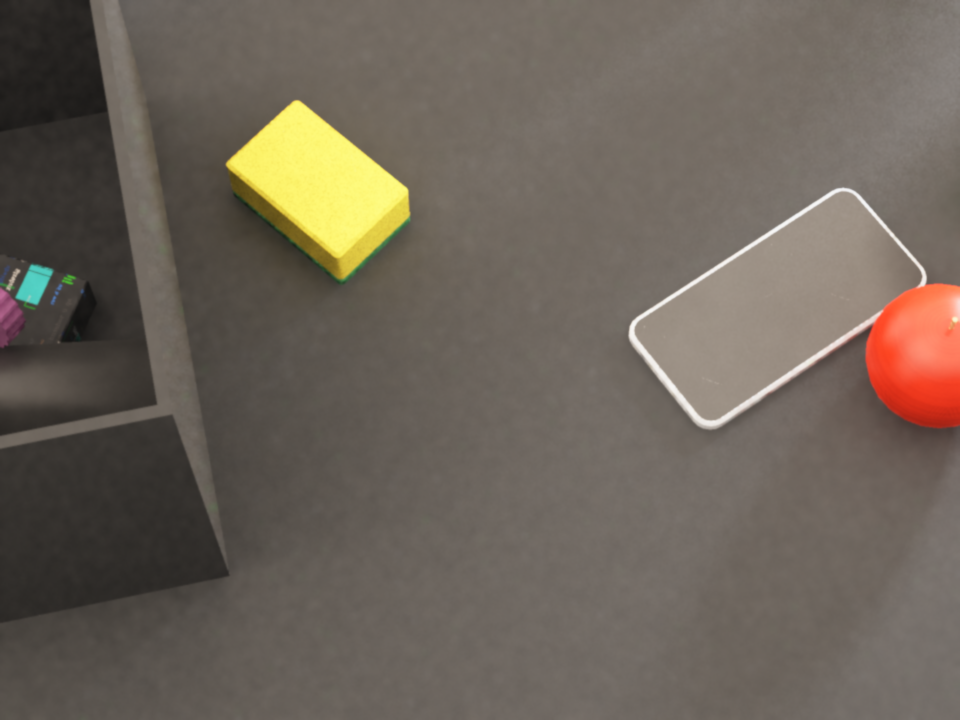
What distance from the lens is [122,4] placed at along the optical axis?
130.1 cm

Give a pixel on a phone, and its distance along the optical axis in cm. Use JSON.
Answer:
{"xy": [775, 308], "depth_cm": 120.5}

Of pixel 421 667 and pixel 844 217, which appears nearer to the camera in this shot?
pixel 421 667

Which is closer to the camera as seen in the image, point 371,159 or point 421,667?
point 421,667

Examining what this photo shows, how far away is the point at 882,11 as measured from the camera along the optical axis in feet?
4.25

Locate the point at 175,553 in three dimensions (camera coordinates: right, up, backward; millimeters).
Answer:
(-154, -98, -1106)

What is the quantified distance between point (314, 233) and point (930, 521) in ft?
1.20

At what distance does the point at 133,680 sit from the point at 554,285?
31.7 centimetres

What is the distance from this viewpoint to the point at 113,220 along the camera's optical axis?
4.061ft

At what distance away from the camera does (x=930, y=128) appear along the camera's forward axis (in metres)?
1.26

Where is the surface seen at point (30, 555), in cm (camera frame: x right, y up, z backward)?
(-22.0, -9.6, -106.6)

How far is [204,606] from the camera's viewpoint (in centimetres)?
114.6

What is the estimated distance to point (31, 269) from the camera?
1.19 meters

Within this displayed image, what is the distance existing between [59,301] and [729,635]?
15.82 inches

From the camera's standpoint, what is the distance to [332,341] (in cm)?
120.9

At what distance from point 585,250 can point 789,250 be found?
0.375 ft

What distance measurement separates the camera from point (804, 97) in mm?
1270
